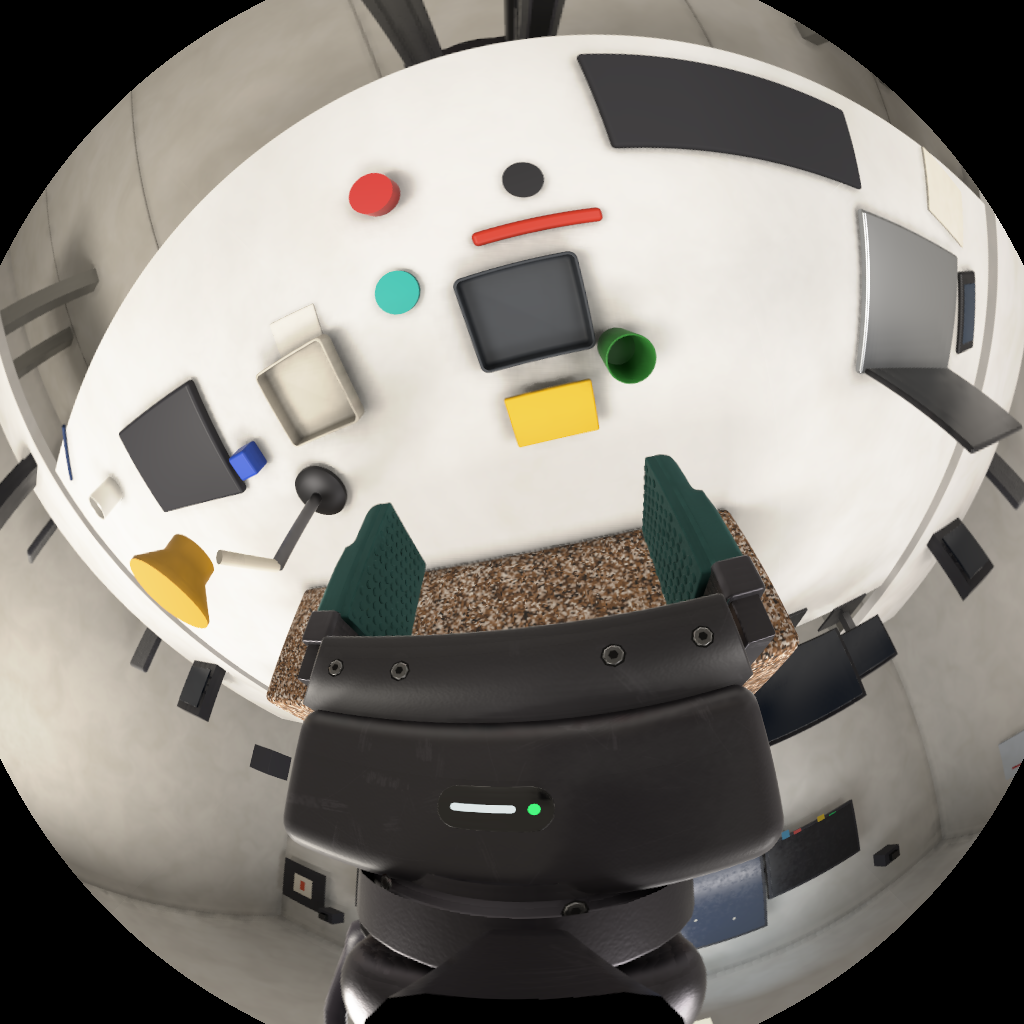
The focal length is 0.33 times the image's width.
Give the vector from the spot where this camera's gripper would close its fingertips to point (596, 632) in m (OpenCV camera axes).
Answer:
(0.012, 0.021, -0.069)

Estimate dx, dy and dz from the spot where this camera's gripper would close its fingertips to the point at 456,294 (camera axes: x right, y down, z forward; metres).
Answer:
(-0.065, -0.241, 0.189)

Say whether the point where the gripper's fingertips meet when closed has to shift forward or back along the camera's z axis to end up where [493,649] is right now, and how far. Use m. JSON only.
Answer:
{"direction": "back", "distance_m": 0.067}

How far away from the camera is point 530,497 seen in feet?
1.788

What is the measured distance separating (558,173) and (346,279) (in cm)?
28.0

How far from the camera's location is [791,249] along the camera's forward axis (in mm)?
257

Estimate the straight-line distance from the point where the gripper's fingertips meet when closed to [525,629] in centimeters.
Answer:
6.9

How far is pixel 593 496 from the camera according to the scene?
544 mm

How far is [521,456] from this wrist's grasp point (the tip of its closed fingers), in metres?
0.374

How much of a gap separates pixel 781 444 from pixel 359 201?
2.349ft

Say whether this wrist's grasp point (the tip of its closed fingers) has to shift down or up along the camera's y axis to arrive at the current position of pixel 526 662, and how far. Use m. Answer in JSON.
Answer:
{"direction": "down", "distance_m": 0.026}

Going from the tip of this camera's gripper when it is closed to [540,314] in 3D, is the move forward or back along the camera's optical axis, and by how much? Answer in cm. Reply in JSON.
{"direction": "forward", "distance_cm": 22.5}

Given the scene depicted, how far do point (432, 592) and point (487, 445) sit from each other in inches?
11.55

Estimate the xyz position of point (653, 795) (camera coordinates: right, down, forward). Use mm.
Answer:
(21, 43, 36)

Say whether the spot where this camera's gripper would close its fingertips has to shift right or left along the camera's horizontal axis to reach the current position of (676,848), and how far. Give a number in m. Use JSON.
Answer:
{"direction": "right", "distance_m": 0.020}

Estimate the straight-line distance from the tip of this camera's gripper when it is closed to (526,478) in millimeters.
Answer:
394

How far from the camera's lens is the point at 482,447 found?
0.485m

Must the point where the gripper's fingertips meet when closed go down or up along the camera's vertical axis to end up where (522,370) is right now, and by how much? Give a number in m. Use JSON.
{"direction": "up", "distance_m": 0.182}

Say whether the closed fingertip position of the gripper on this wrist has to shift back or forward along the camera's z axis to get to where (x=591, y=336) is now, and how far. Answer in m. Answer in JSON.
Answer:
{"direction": "forward", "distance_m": 0.224}

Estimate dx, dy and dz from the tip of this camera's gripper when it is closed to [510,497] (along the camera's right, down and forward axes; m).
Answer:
(-0.006, -0.025, 0.414)
